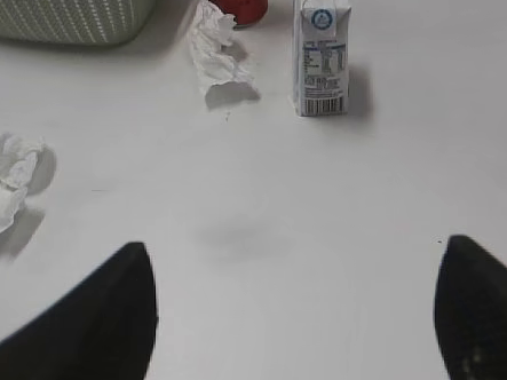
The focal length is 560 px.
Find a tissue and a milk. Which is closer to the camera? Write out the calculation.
Tissue: at (212, 31), depth ≈ 47.6 cm
Milk: at (321, 0), depth ≈ 38.6 cm
Depths: 38.6 < 47.6
Closer: milk
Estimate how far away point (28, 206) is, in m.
0.407
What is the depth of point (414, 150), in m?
0.435
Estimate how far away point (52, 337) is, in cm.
8.2
